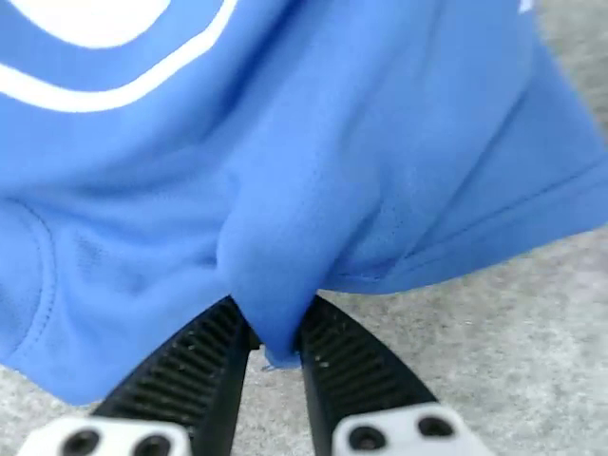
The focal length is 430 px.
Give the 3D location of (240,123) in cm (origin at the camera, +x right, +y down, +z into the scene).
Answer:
(-1.6, -3.1, 13.2)

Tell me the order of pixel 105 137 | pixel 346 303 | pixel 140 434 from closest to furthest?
pixel 140 434
pixel 105 137
pixel 346 303

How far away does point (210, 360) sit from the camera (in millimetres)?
96

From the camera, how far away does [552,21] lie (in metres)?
0.136

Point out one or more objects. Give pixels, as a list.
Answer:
- blue shirt [286, 142]

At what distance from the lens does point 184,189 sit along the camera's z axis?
139 mm

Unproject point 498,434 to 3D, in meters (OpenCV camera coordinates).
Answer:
(0.095, 0.098, 0.200)

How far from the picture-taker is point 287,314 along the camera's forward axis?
121 mm

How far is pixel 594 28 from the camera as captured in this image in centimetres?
13.7

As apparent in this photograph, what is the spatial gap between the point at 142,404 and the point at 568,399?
0.640 feet

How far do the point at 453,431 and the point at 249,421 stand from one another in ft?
0.440

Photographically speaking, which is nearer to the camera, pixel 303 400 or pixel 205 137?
pixel 205 137

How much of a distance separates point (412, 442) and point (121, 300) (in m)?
0.109

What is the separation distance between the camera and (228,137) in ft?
0.437

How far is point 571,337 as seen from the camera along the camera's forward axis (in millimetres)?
183

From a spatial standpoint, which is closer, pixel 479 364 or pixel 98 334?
pixel 98 334

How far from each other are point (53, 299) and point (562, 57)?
0.189m

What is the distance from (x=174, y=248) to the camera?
5.67 inches
